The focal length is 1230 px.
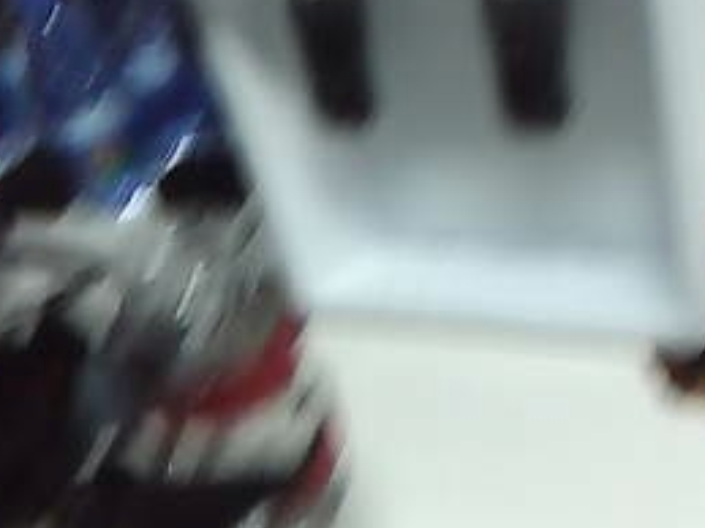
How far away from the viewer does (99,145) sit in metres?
0.877

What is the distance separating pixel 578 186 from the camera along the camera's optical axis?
639 mm

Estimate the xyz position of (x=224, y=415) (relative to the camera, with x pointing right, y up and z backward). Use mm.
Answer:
(-46, -55, -455)

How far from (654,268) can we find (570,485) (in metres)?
0.141

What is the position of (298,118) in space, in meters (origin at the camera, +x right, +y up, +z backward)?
(-0.029, 0.078, -0.674)

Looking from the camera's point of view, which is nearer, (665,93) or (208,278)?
(208,278)

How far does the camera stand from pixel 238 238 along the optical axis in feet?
2.675

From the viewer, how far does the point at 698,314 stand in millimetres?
602

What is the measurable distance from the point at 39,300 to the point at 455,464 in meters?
0.232

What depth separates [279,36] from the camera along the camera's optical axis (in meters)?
0.640

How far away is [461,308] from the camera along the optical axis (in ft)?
2.204

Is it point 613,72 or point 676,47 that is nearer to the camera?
point 676,47

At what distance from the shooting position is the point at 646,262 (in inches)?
25.60

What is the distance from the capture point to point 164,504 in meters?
0.427

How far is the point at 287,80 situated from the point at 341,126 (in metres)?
0.048

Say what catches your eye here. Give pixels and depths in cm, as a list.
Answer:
- bottle [221, 385]: 45.3 cm
- baffle [336, 50]: 60.5 cm

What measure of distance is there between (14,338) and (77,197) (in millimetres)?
477

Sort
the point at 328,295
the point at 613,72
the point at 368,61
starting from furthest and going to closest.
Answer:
the point at 328,295 → the point at 368,61 → the point at 613,72
